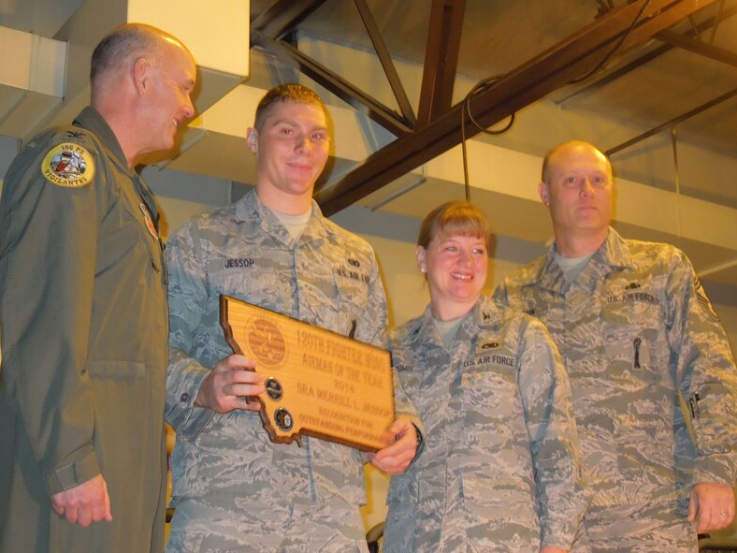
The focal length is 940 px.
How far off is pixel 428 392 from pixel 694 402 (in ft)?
2.59

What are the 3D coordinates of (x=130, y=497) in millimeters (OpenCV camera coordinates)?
(-446, 414, 1773)

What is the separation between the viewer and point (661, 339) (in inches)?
109

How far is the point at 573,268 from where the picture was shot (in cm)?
299

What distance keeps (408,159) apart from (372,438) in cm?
344

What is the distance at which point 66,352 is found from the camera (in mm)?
1671

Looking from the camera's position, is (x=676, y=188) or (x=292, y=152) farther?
(x=676, y=188)

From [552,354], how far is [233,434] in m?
0.89

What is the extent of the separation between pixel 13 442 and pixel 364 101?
406 centimetres

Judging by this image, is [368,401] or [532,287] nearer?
[368,401]

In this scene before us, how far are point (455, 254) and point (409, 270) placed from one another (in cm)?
419

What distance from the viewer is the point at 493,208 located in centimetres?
629

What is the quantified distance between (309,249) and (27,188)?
2.46ft

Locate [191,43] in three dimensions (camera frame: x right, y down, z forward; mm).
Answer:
(-772, -1015, 4117)

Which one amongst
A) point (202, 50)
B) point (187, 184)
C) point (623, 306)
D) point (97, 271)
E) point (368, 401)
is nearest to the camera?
point (97, 271)

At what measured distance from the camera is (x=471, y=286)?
2583 mm

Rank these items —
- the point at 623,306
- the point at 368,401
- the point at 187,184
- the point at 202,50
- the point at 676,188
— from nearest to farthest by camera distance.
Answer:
the point at 368,401 → the point at 623,306 → the point at 202,50 → the point at 187,184 → the point at 676,188

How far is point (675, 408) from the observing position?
2.78 metres

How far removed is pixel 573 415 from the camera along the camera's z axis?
8.57 ft

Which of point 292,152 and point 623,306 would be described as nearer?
point 292,152

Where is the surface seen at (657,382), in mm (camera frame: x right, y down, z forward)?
(846, 309, 2756)

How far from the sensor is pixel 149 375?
185 centimetres

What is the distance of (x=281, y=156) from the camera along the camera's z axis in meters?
2.36
